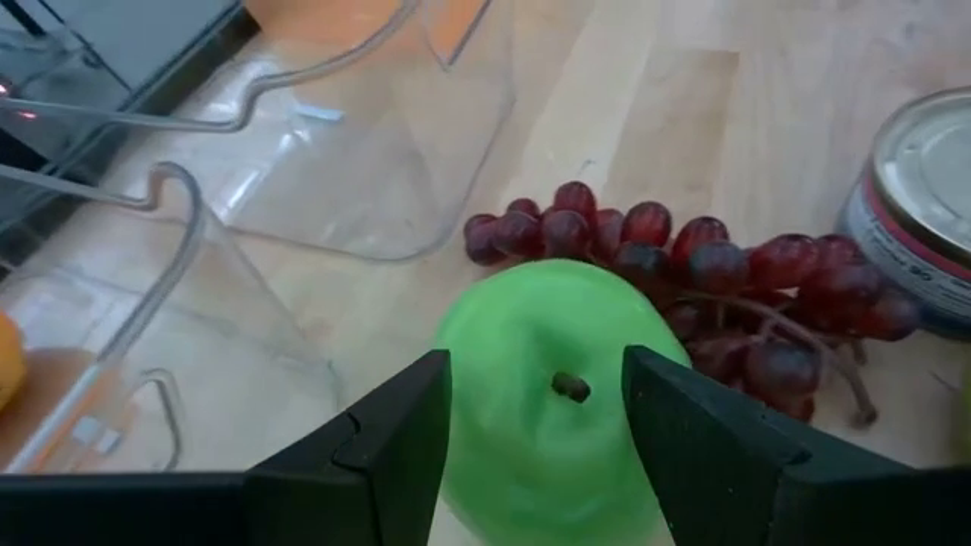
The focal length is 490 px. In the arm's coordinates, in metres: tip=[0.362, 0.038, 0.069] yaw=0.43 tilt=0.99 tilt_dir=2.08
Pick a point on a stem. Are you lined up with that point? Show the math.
Stem: at (571, 387)
Going straight down, the gripper lands at: (538, 390)
Offset right in the image ≈ 0.009 m
Offset up in the image ≈ 0.000 m
Image right, in the arm's axes = (cos(yaw), sin(yaw)) = (cos(0.43), sin(0.43)) = (0.909, 0.417)
Image up, in the arm's axes = (-sin(yaw), cos(yaw)) = (-0.417, 0.909)
Move = offset right × image right + offset up × image up = 0.009 × (0.909, 0.417) + 0.000 × (-0.417, 0.909) = (0.008, 0.004) m
Goal = tip + move = (0.362, 0.038) + (0.008, 0.004) = (0.370, 0.042) m
Length of the move = √(0.008² + 0.004²) = 0.009 m
Lined up (within 0.02 m)? 0.009 < 0.02, so yes
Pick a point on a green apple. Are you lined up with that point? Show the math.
Green apple: at (543, 486)
Going straight down, the gripper lands at: (538, 390)
Offset right in the image ≈ 0.000 m
Offset up in the image ≈ -0.021 m
Image right, in the arm's axes = (cos(yaw), sin(yaw)) = (cos(0.43), sin(0.43)) = (0.909, 0.417)
Image up, in the arm's axes = (-sin(yaw), cos(yaw)) = (-0.417, 0.909)
Move = offset right × image right + offset up × image up = 0.000 × (0.909, 0.417) + (-0.021) × (-0.417, 0.909) = (0.009, -0.019) m
Goal = tip + move = (0.362, 0.038) + (0.009, -0.019) = (0.371, 0.019) m
Length of the move = √(0.009² + (-0.019)²) = 0.021 m
Lined up (within 0.02 m)? 0.021 ≥ 0.02, so no
